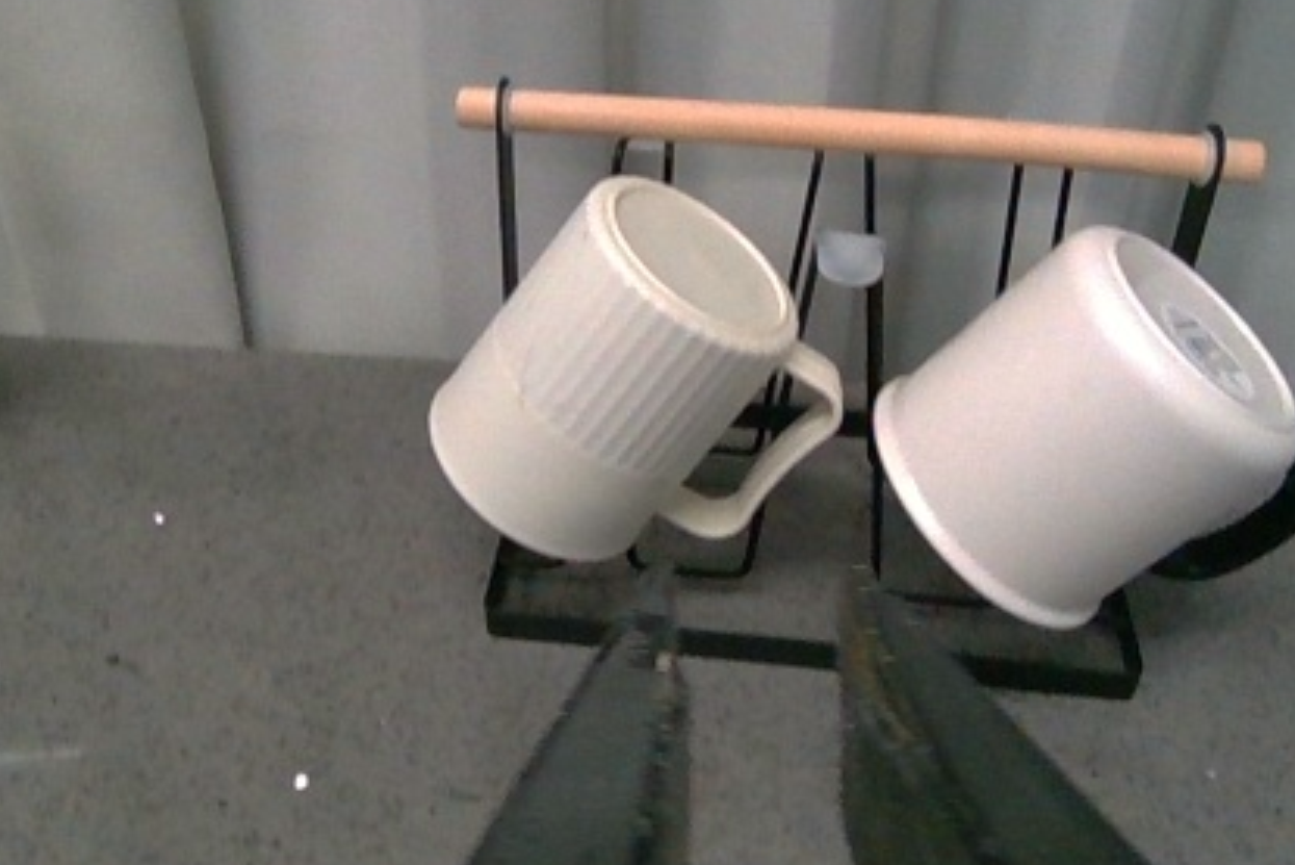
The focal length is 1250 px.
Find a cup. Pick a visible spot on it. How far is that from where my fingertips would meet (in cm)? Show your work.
Where the fingertips would meet: at (727, 594), depth ≈ 10.0 cm
Cup: at (650, 323), depth ≈ 34.1 cm
Ahead = object depth - fingertip depth = 34.1 - 10.0 = 24.1 cm
Right of the fingertips ≈ -0.2 cm
Down from the fingertips ≈ -2.0 cm
Straight-line distance = sqrt(ahead^2 + right^2 + down^2) = sqrt(24.1^2 + (-0.2)^2 + (-2.0)^2) = 24.2 cm
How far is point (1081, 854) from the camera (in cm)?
6.8
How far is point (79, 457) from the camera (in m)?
0.52
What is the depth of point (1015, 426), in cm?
34.5
